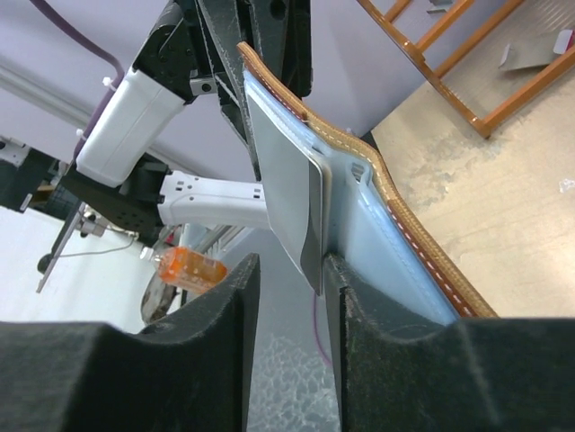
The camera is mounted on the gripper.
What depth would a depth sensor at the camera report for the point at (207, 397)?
6.1 cm
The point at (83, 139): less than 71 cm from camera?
Yes
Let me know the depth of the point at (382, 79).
68.1 cm
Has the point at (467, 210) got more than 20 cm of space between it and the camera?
Yes
